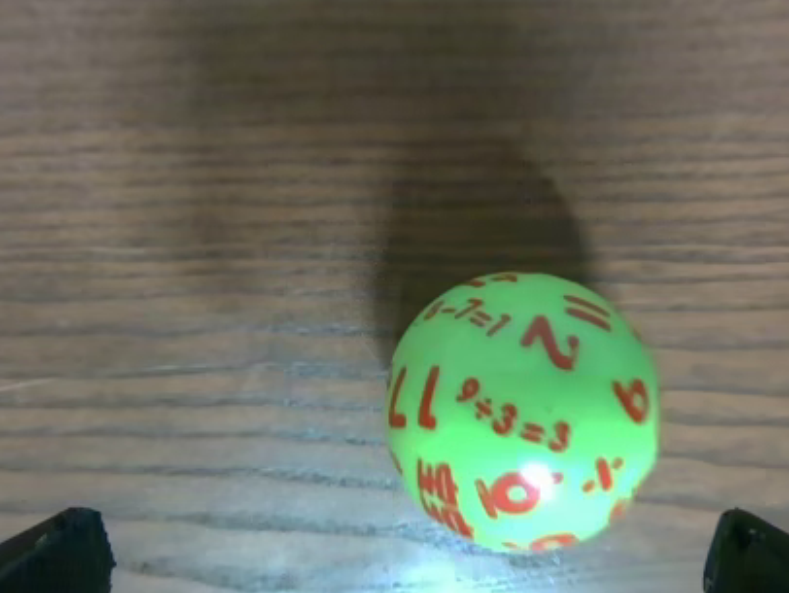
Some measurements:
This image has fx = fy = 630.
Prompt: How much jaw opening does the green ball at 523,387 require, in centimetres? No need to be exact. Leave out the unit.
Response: 6

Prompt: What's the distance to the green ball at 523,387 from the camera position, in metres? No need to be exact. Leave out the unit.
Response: 0.12

